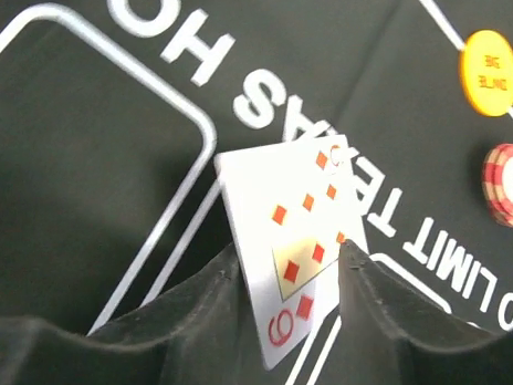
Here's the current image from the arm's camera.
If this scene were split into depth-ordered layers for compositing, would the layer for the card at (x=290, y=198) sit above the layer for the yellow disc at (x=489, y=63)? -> yes
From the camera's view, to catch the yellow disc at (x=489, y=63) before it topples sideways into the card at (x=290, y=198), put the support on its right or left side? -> left
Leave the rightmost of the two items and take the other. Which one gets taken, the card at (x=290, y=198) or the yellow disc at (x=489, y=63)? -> the card
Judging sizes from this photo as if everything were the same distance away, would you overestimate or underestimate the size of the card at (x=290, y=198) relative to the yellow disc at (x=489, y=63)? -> overestimate
